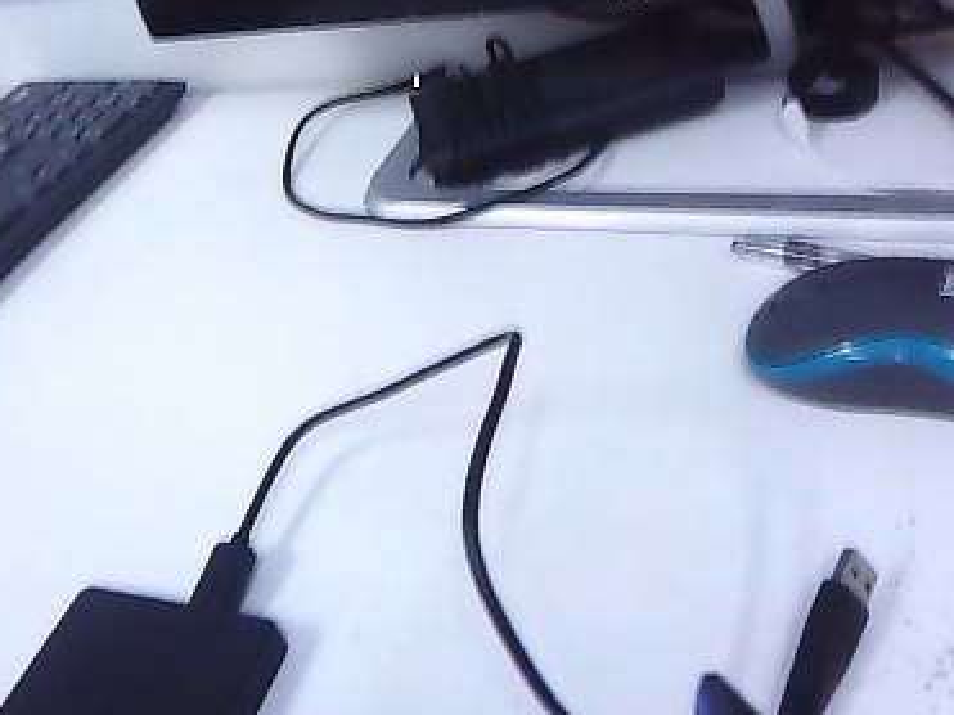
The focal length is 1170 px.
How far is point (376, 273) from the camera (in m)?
0.535
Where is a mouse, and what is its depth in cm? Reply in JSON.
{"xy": [942, 338], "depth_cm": 36.4}
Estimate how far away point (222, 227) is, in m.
0.610
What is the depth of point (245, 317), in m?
0.536
